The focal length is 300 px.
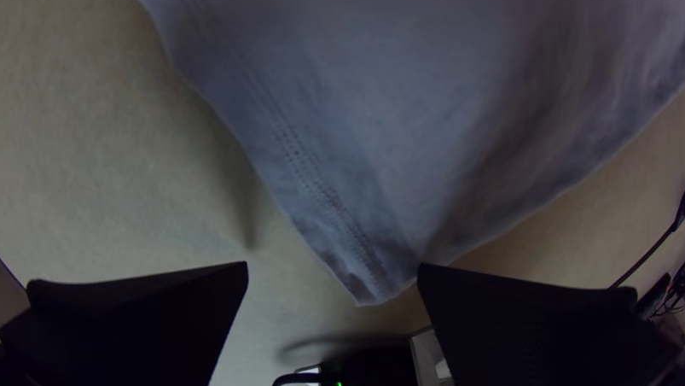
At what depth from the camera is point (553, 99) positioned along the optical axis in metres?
0.091

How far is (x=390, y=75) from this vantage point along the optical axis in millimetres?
87

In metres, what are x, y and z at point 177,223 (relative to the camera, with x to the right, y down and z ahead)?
(-0.070, 0.013, 0.112)

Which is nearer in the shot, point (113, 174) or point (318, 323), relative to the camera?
point (113, 174)

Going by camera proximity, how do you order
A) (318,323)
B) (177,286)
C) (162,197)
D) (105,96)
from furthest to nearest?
(318,323) > (162,197) > (105,96) > (177,286)

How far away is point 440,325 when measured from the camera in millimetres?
89

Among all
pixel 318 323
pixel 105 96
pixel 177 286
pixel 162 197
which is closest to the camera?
pixel 177 286

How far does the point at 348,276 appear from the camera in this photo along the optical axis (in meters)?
0.124

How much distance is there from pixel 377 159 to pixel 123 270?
14.5 cm

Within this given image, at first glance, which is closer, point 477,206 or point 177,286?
point 177,286

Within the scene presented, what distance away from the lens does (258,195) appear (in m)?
0.107

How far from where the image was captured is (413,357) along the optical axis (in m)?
0.151

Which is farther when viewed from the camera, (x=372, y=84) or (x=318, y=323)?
(x=318, y=323)

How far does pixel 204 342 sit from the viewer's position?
0.072m

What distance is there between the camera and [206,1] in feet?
0.230

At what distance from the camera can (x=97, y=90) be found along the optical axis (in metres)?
0.080

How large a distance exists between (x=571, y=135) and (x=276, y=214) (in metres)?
0.129

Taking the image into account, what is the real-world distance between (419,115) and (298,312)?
0.363ft

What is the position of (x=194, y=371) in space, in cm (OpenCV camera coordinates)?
(-4.2, 5.1, 6.5)

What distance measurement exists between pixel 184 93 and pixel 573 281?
9.70 inches

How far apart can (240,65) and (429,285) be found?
0.097m

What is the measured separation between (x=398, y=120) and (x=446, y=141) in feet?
0.064

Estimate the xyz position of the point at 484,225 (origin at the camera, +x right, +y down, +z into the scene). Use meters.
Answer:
(0.062, 0.014, 0.118)
